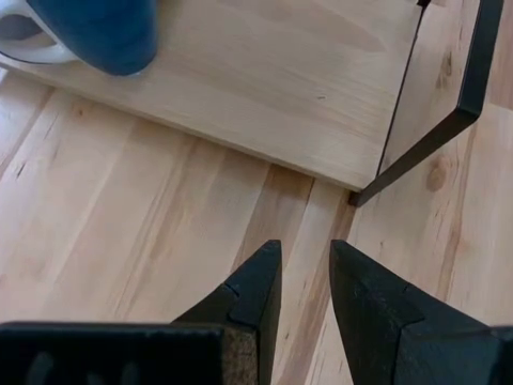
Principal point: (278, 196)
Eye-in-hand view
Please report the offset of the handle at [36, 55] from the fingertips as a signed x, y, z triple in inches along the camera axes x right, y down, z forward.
(-8.4, -5.4, 7.0)
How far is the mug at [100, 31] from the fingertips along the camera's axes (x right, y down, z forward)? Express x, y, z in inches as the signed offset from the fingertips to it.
(-5.2, -5.2, 5.1)
